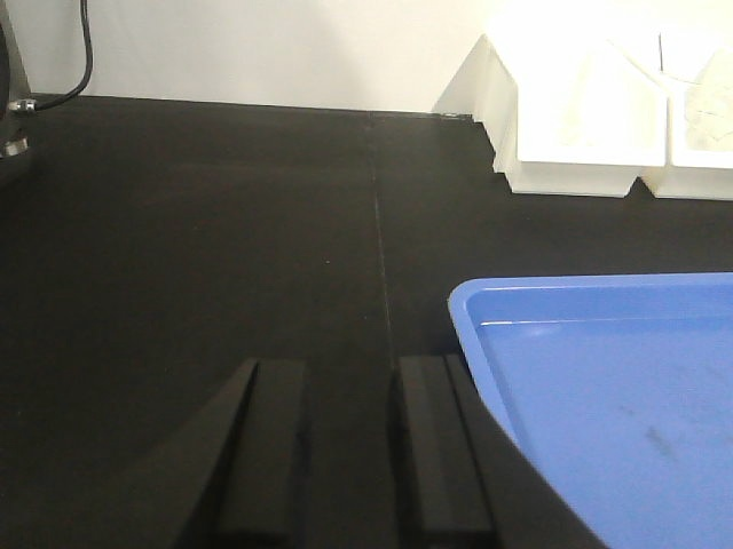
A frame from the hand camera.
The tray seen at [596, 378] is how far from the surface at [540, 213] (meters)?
I'd say 0.22 meters.
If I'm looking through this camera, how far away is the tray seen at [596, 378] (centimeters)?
Roughly 42 centimeters from the viewpoint.
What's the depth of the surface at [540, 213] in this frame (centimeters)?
I'd estimate 60 centimeters.
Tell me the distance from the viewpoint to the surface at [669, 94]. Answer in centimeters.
Roughly 59 centimeters.
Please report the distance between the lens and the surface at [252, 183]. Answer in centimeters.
62 centimeters, roughly.
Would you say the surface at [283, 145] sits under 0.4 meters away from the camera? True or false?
false
